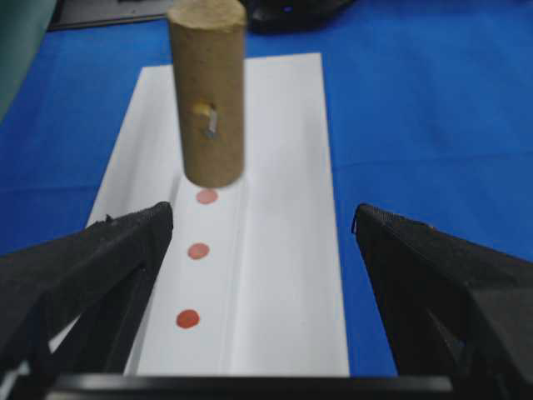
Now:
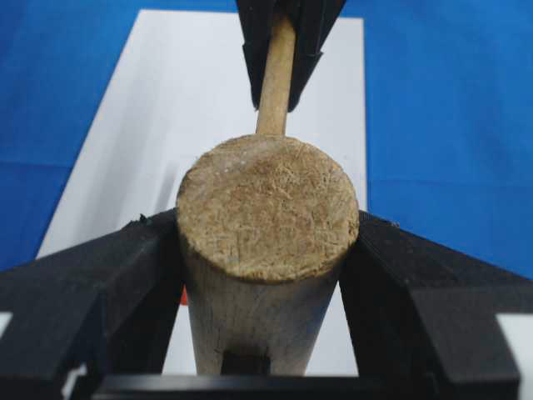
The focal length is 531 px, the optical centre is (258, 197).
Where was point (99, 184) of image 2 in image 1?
[122, 194]
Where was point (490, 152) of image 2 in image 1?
[430, 135]
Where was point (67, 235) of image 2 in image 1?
hidden
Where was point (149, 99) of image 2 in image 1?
[155, 130]
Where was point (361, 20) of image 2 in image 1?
[318, 53]
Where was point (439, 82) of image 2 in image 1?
[385, 90]
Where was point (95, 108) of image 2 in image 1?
[113, 142]
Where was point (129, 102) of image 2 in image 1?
[140, 133]
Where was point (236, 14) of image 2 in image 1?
hidden
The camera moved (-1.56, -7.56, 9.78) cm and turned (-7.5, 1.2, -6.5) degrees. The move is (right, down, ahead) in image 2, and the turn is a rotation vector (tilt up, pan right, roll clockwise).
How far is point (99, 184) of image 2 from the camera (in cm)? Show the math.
In image 1: (122, 194)
Lens distortion: small
Without the rotation = (122, 194) rotated by (7.5, -1.2, 6.5) degrees = (114, 108)
Shift in y = 108 - 184 = -76 px
Pixels from centre = 108 - 197 = -89 px
Depth = (focal length * move down - pixels from centre * move ahead) / shift = (531 * (-7.56) - (-89) * 9.78) / (-76) = (-4014.36 - (-870.42)) / (-76) = -3143.94 / (-76) = 41.4 cm
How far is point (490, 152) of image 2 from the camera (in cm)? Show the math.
In image 1: (430, 135)
Lens distortion: small
Without the rotation = (430, 135) rotated by (7.5, -1.2, 6.5) degrees = (431, 84)
Shift in y = 84 - 152 = -68 px
Pixels from centre = 84 - 197 = -113 px
Depth = (focal length * move down - pixels from centre * move ahead) / shift = (531 * (-7.56) - (-113) * 9.78) / (-68) = (-4014.36 - (-1105.14)) / (-68) = -2909.22 / (-68) = 42.8 cm
